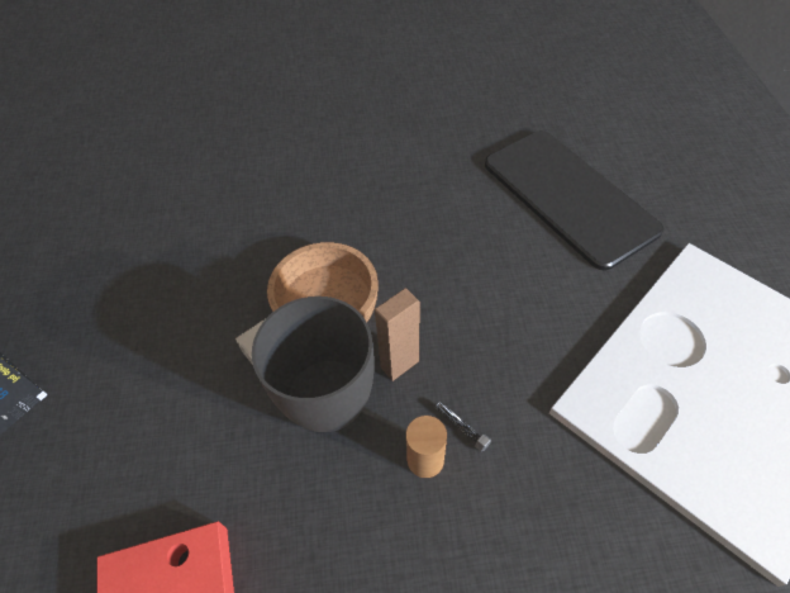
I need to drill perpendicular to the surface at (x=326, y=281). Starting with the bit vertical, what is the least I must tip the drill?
~0°
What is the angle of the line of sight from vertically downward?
~35°
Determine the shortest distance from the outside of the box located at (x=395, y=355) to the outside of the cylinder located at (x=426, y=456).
~5 cm
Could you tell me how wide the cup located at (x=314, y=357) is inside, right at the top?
~7 cm
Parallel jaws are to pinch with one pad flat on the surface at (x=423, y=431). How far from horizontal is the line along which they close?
~90°
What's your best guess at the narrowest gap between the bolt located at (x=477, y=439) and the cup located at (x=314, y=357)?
~5 cm
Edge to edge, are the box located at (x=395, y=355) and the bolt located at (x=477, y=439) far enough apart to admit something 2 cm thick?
yes
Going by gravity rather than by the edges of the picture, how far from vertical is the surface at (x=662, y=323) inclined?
~90°
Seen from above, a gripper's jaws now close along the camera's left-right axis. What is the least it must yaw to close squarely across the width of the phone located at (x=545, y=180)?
~31°
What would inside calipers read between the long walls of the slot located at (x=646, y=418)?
~3 cm
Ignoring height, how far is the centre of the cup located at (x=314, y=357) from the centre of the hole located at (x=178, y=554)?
~13 cm
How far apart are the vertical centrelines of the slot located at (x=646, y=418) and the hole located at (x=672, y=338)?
~7 cm
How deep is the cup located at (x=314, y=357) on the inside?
~7 cm
